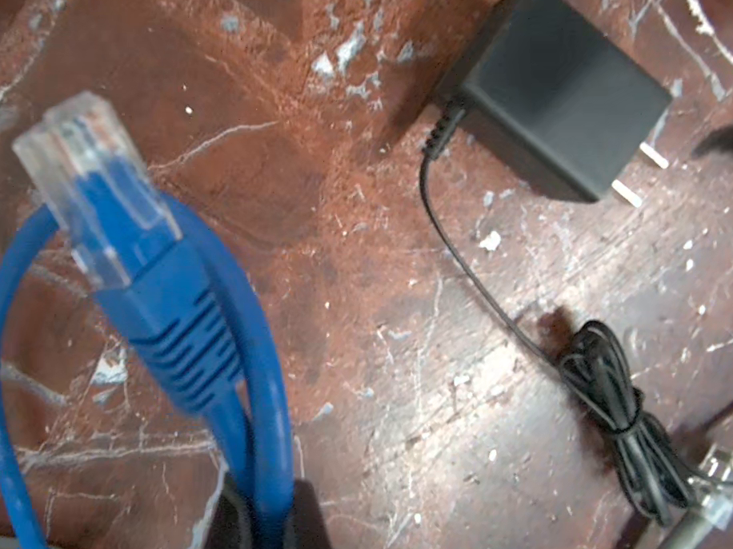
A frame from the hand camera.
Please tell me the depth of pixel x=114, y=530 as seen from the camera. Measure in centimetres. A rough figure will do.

17 cm

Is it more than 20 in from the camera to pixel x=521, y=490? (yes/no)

No

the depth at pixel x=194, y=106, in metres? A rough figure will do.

0.15 m

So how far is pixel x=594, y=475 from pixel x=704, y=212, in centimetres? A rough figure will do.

9 cm

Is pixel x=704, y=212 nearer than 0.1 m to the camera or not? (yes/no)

No

